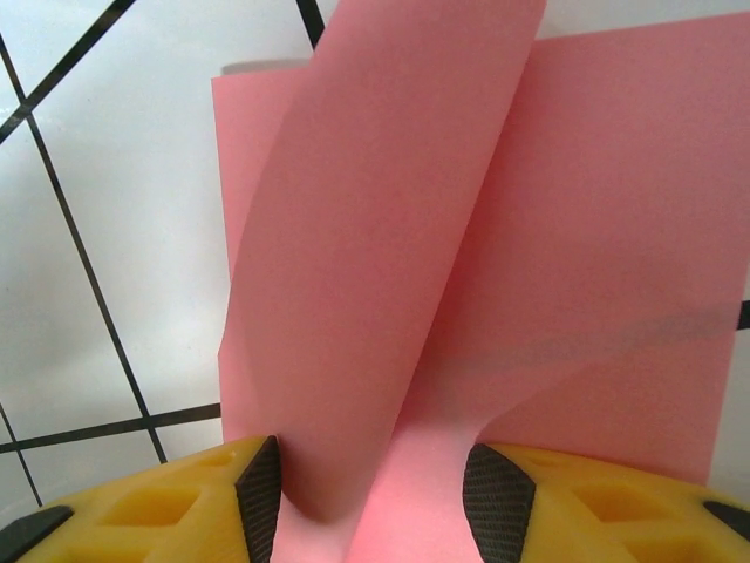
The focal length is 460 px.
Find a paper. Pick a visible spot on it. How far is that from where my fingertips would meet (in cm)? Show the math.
Where the fingertips would meet: at (384, 457), depth ≈ 9.3 cm
Paper: at (581, 327), depth ≈ 6.9 cm
Ahead = object depth - fingertip depth = 6.9 - 9.3 = -2.4 cm
Right of the fingertips ≈ 2.9 cm
Down from the fingertips ≈ -2.8 cm
Straight-line distance = √(ahead² + right² + down²) = √((-2.4)² + 2.9² + (-2.8)²) = 4.7 cm
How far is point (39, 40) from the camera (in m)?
0.110
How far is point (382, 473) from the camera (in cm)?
9.1
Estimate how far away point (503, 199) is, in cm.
6.8
